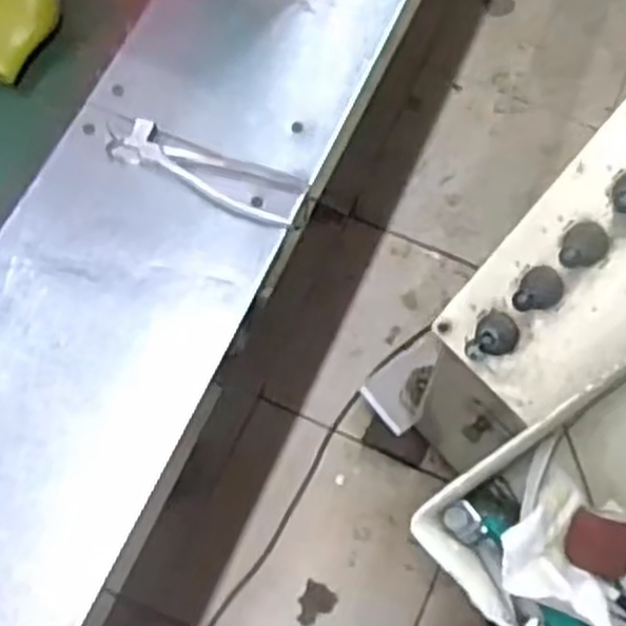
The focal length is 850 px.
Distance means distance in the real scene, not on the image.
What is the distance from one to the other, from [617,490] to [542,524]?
9.8 cm

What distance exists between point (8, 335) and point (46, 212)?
0.12 metres

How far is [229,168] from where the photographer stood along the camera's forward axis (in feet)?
2.60

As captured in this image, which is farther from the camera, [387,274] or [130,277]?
[387,274]

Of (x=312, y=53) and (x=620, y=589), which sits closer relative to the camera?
(x=620, y=589)

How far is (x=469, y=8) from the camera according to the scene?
1948 millimetres

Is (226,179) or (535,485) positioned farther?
(226,179)

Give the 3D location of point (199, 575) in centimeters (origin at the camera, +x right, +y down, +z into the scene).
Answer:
(-18.7, 43.8, 141.2)

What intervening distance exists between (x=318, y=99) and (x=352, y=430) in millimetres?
786

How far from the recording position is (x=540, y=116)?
1789 millimetres

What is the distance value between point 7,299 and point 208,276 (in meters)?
0.17

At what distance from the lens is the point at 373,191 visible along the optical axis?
169.1cm

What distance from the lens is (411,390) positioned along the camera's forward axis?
1431 millimetres

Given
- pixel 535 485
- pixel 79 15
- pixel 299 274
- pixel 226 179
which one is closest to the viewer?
pixel 535 485

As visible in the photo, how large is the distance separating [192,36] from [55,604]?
54.4cm

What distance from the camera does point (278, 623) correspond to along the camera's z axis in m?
1.40

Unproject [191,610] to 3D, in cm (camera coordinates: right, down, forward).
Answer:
(-19.9, 49.0, 139.4)

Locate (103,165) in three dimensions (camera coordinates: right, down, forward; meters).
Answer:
(-0.192, -0.135, 0.791)

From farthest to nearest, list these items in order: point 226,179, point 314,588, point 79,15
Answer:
point 314,588 > point 79,15 > point 226,179

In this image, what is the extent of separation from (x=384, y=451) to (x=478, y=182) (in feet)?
1.98

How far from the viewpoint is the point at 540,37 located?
1.90 metres

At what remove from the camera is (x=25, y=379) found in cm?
71.7

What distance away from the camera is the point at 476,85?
6.013ft
